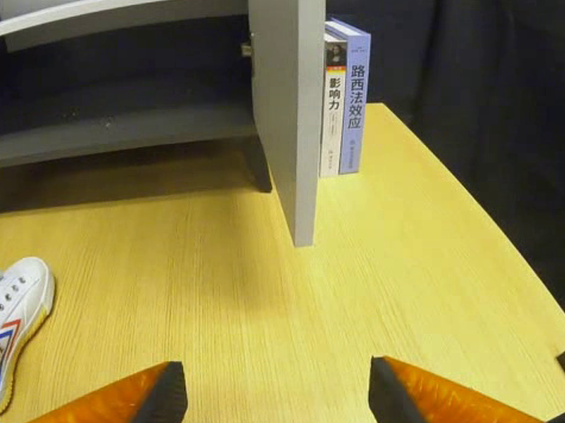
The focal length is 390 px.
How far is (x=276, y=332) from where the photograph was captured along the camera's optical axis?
1.220 feet

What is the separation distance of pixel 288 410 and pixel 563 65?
85.7 centimetres

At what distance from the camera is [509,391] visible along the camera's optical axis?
295 millimetres

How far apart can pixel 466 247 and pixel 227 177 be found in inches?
14.85

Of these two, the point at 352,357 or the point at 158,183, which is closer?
the point at 352,357

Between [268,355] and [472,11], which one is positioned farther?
[472,11]

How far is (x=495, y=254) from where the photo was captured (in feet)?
1.489

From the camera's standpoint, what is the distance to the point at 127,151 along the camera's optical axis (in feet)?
2.184

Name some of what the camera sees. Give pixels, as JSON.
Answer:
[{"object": "grey shoe cabinet", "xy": [80, 19]}]

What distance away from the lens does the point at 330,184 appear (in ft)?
1.900

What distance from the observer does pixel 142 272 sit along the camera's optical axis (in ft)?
1.420

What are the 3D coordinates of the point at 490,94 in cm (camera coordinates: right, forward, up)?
(53.1, 81.3, 33.1)

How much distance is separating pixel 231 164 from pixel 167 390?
53.3 centimetres

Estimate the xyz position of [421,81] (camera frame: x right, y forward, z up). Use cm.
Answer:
(41.2, 99.8, 42.9)

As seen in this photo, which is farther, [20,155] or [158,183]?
[158,183]

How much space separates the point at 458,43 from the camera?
0.849 metres

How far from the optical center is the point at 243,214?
52.2cm

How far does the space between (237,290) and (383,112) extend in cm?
59.8
